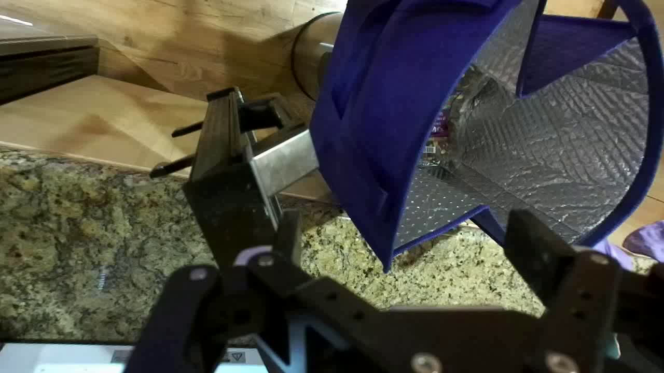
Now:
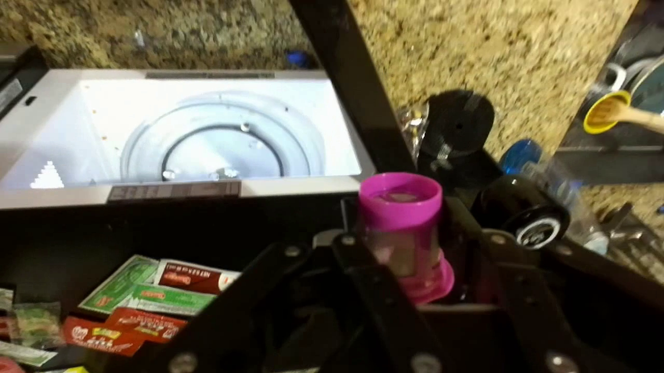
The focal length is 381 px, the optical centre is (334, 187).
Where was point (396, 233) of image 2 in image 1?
moved
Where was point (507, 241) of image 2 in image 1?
on the gripper
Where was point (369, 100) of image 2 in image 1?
out of view
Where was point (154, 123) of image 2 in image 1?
out of view
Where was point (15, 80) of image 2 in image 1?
out of view
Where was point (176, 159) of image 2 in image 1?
out of view
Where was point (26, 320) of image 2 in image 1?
out of view
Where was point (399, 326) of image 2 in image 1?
on the gripper
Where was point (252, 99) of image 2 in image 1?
out of view
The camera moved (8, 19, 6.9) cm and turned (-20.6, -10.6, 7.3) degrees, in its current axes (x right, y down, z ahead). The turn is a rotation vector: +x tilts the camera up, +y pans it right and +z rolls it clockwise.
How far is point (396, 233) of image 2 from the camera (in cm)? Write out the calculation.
Same point in image 1: it moved, so can't triangulate
Estimated depth ≈ 15.1 cm
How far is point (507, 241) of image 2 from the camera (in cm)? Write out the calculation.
Same point in image 1: it moves with the camera, so can't triangulate
Estimated depth ≈ 12.8 cm
